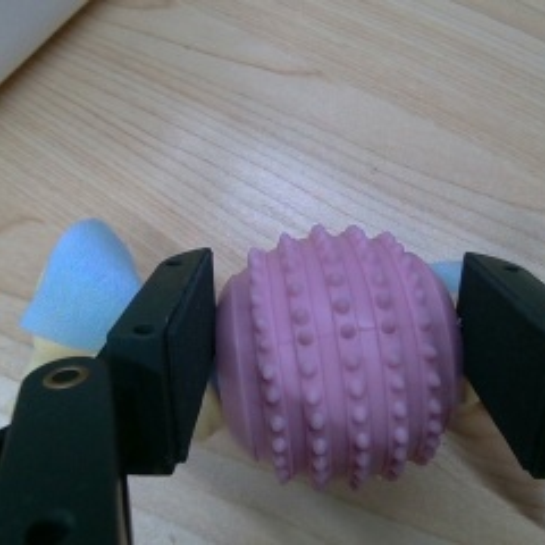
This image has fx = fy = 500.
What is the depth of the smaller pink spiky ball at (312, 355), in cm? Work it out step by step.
Actual size ~ 4.5 cm
Edge pixels: (216, 350), (459, 363)
Size in the image = sqrt((459 - 216)**2 + (363 - 350)**2) = 243 px
Depth = focal length * actual size / size in the image = 500 * 4.5 / 243 = 9.3 cm
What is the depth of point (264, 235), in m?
0.155
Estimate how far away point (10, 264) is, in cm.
15.2
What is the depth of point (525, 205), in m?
0.157
